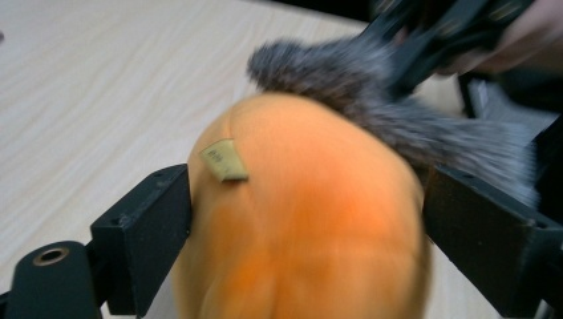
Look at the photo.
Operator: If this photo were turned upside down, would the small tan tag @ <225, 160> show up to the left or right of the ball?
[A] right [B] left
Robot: A
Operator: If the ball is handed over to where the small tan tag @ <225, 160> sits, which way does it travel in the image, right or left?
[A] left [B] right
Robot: A
